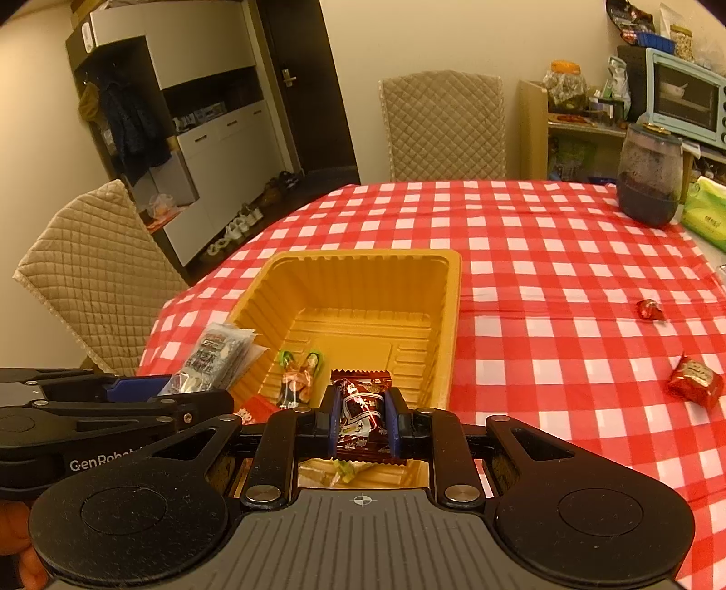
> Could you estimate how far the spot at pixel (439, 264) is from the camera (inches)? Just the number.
13.1
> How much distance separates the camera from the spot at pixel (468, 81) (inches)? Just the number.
36.3
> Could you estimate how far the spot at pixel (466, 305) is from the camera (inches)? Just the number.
14.3
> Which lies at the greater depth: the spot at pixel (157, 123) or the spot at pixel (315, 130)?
spot at pixel (315, 130)
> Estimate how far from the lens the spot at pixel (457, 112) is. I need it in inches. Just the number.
39.3
